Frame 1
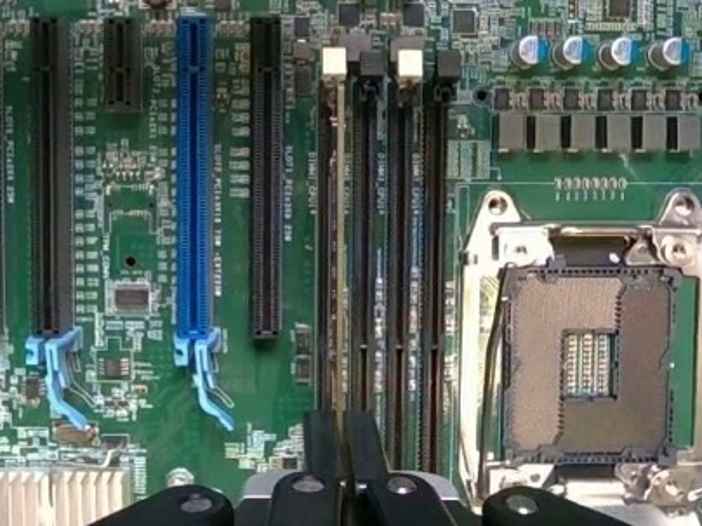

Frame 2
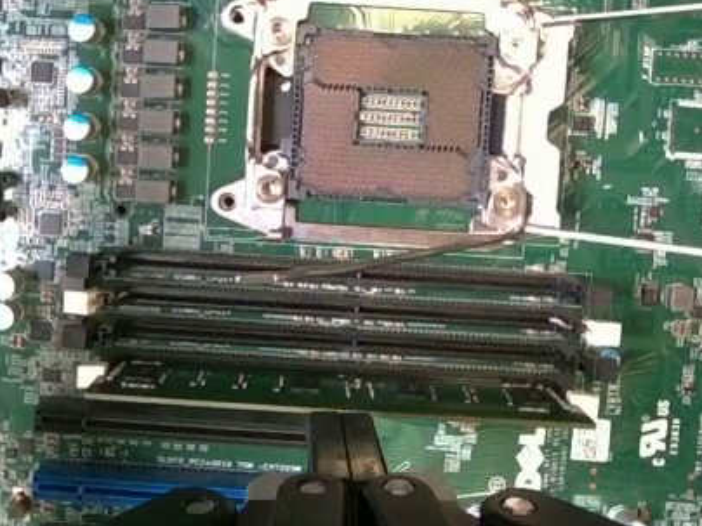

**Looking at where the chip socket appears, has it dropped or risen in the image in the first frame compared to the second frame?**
Dropped

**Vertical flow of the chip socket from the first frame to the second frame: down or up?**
Up

